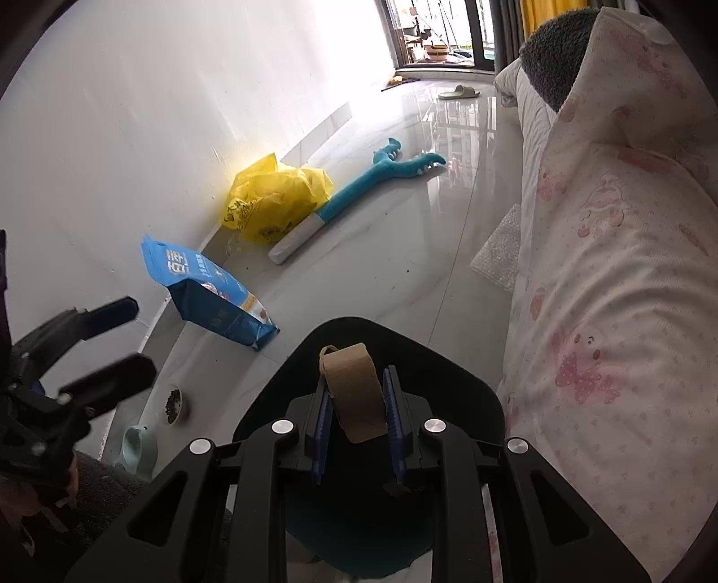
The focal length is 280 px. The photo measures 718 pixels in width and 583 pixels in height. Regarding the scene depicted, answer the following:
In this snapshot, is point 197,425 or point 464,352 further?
point 197,425

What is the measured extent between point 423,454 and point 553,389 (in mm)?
111

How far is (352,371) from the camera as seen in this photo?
10.6 centimetres

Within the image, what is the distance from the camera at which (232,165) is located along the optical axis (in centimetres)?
76.5

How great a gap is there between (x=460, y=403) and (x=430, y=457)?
0.180 metres

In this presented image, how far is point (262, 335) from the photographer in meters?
0.624

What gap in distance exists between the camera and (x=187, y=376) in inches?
25.81

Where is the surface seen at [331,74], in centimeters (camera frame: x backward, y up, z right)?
(-99.7, 111.0, -13.1)

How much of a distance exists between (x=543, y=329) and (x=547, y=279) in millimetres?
47

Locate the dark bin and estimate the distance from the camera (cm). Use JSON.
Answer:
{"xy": [467, 390], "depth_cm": 22.2}

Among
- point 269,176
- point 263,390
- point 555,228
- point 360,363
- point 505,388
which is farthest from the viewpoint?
point 269,176

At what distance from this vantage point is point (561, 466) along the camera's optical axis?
88mm

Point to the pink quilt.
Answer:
[619, 278]

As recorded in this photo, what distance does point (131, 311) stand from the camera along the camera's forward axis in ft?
0.500

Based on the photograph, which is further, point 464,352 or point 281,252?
point 281,252

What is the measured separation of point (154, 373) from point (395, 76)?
2213 millimetres

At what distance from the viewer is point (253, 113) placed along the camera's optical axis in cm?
74.7

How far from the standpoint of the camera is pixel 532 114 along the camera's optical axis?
0.367 m

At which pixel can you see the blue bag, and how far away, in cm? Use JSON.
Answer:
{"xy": [211, 296], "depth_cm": 46.8}

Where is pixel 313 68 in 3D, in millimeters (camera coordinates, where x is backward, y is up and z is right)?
(-884, 1043, -202)

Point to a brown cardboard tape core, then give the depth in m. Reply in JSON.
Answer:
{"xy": [355, 390], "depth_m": 0.104}
